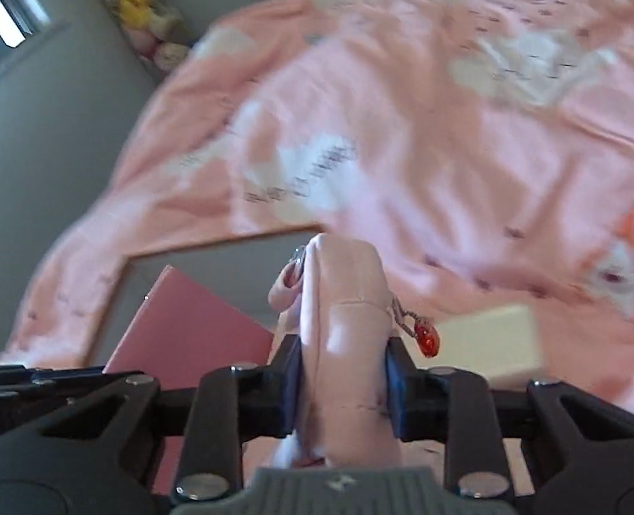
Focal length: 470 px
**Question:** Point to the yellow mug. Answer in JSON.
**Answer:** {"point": null}

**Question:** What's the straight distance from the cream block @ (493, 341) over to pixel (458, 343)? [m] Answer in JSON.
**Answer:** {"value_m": 0.028}

